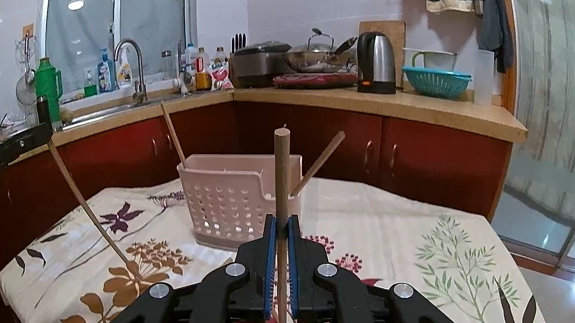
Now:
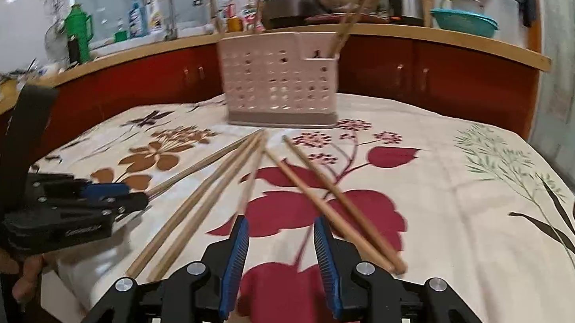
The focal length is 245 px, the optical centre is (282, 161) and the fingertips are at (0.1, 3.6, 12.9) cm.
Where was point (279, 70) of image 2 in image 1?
[242, 207]
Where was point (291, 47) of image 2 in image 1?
[253, 187]
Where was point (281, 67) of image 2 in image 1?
[245, 204]
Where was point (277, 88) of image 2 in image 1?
[240, 222]
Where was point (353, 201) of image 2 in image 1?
out of view
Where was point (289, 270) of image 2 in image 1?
out of view
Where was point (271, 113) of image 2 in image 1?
[236, 241]
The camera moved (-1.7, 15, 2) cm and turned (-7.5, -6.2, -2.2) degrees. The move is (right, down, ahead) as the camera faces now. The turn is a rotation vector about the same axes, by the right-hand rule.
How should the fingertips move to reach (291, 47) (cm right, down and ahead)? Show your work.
Match in image 1: (253, 187)
Lens distortion: too large to triangulate
Depth: about 31.4 cm
Right of the camera: about 1.2 cm
Down from the camera: about -16.0 cm
From the fingertips = (right, down, depth) - fingertips = (1.2, -16.0, 31.4) - (0.1, 3.6, 12.9) = (1.1, -19.6, 18.5) cm
Between the fingers? no
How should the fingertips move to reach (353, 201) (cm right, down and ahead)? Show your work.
Match in image 1: out of view, so can't triangulate
Depth: about 20.6 cm
Right of the camera: about 6.2 cm
Down from the camera: about 3.5 cm
From the fingertips = (right, down, depth) - fingertips = (6.2, 3.5, 20.6) - (0.1, 3.6, 12.9) = (6.1, -0.1, 7.7) cm
Between the fingers? no
